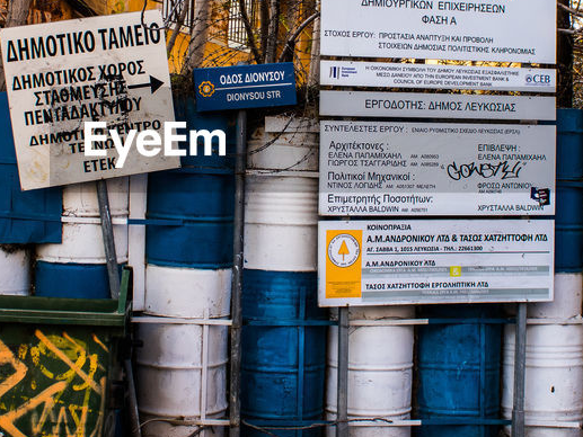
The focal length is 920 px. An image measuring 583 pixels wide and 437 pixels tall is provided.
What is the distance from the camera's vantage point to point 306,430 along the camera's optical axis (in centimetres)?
591

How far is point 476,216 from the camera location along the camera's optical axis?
5.90 meters

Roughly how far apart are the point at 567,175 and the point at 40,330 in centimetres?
351

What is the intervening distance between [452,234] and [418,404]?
3.69 feet

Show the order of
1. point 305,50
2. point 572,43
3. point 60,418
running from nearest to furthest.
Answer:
1. point 60,418
2. point 572,43
3. point 305,50

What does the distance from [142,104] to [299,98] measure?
98 centimetres

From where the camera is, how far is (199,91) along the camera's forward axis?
18.4 ft

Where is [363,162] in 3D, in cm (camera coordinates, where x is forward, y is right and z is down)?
(574, 45, -35)

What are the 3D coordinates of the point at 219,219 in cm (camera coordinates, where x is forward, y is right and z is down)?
(571, -45, 0)

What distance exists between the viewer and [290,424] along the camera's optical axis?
19.2 ft

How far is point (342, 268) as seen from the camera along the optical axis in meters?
5.74

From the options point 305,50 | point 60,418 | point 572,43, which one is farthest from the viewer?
point 305,50

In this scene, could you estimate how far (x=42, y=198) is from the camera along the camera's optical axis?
18.7ft

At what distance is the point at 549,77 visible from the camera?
5.98 m

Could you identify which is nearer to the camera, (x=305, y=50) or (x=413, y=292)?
(x=413, y=292)

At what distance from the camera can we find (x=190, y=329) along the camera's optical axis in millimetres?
5662

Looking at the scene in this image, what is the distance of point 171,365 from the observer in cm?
567

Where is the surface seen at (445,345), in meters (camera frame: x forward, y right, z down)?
(6.04, 0.99, 0.80)

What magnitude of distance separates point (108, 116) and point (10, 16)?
1.49 metres

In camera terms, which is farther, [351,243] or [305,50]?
[305,50]

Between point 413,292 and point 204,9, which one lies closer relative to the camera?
point 413,292

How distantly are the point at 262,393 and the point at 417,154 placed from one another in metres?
1.78

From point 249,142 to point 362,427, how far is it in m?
1.91
